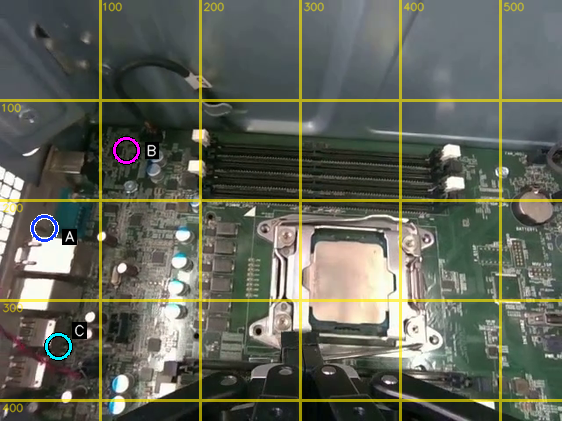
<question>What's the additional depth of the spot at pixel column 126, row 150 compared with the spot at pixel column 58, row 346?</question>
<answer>4.3 cm</answer>
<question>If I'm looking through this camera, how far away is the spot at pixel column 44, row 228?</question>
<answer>18.0 cm</answer>
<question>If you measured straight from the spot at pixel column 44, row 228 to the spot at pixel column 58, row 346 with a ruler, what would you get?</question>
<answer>6.1 cm</answer>
